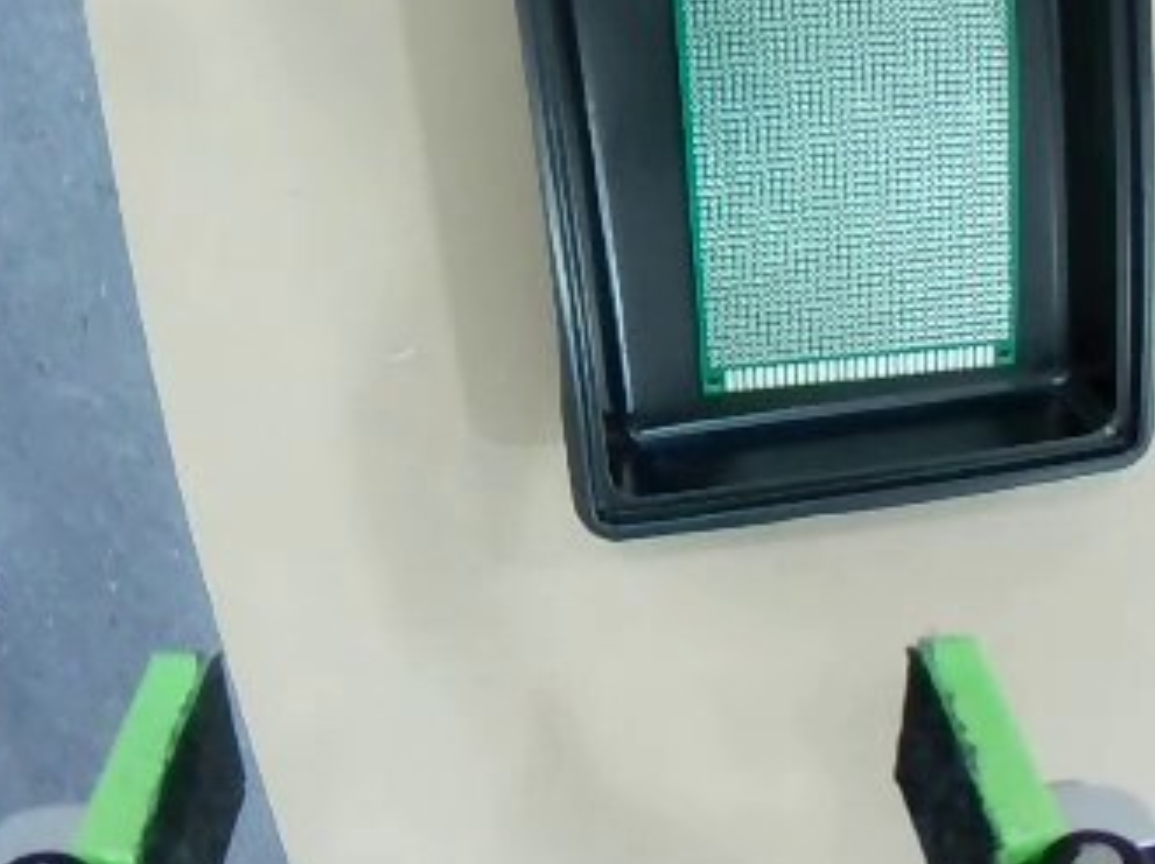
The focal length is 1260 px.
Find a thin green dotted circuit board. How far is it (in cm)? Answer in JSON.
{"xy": [841, 8], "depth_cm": 27.9}
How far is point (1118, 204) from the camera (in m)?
0.267
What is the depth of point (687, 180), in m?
0.292
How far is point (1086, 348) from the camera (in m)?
0.292
